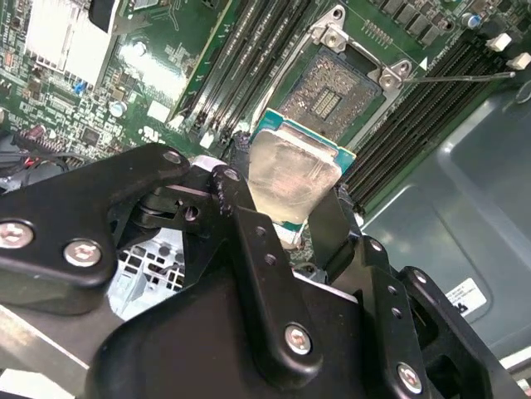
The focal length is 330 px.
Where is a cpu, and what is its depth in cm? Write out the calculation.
Position in the image: (294, 170)
Edge pixels: (249, 149), (324, 194)
Size in the image = √((324 - 249)² + (194 - 149)²) = 87 px
Actual size ≈ 4.0 cm
Distance = focal length × actual size / size in the image = 330 × 4.0 / 87 = 15.2 cm
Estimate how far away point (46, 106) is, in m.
0.230
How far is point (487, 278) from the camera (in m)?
0.170
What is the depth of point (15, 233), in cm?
5.7
